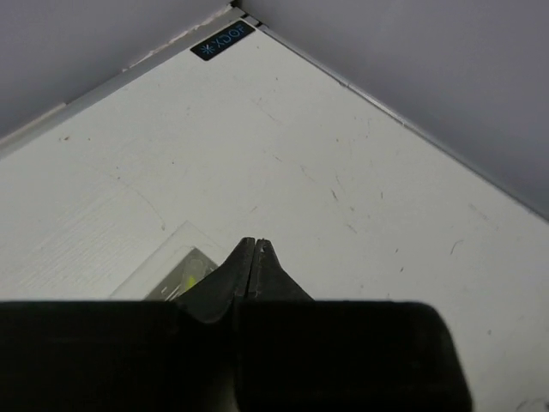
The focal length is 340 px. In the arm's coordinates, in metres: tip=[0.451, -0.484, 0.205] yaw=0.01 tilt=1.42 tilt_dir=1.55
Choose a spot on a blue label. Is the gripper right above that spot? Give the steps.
Blue label: pixel (223, 40)
Going straight down, the gripper lands at: (226, 329)
Offset right in the image ≈ -0.032 m
Offset up in the image ≈ 0.396 m
Image right, in the arm's axes = (cos(yaw), sin(yaw)) = (cos(0.01), sin(0.01)) = (1.000, 0.010)
Image up, in the arm's axes = (-sin(yaw), cos(yaw)) = (-0.010, 1.000)
Move = offset right × image right + offset up × image up = -0.032 × (1.000, 0.010) + 0.396 × (-0.010, 1.000) = (-0.036, 0.396) m
New position = tip + move = (0.451, -0.484) + (-0.036, 0.396) = (0.415, -0.088) m
Distance to move = √((-0.036)² + 0.396²) = 0.398 m
Lined up (within 0.02 m)? 0.398 ≥ 0.02, so no
